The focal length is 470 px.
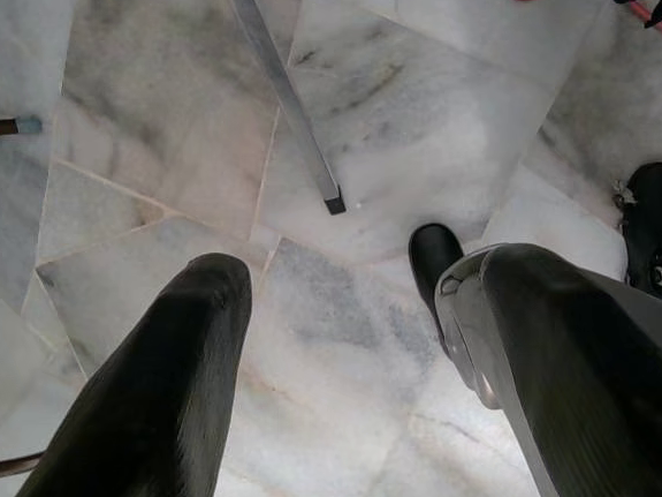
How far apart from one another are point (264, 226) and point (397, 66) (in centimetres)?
27.6

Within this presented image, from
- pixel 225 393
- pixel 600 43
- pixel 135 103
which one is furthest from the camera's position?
pixel 135 103

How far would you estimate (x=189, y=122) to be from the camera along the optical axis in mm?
641

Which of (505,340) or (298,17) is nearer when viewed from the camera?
(505,340)

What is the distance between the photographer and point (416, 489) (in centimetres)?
66.6

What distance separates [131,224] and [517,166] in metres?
0.54

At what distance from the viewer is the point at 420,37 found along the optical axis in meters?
0.59

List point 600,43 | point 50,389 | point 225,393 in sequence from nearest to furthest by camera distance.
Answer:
point 225,393
point 600,43
point 50,389

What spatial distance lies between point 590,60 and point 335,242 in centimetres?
39.7

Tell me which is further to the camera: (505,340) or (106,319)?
(106,319)

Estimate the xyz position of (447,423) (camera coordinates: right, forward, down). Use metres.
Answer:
(0.162, 0.647, 0.244)

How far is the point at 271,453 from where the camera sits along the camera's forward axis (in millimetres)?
686

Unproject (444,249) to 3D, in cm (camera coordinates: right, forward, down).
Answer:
(14.5, 59.0, 0.2)

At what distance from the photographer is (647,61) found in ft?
1.86

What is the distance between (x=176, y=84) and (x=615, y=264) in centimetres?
63.3

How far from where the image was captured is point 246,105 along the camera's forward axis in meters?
0.63

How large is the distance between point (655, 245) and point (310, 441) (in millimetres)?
524

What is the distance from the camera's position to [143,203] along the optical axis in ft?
2.18

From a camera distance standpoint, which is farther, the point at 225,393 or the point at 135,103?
the point at 135,103

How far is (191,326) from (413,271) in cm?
56.3

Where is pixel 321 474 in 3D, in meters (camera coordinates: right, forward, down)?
(-0.014, 0.680, 0.330)

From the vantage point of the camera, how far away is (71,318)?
70.5cm

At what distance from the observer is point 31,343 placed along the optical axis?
2.359 feet
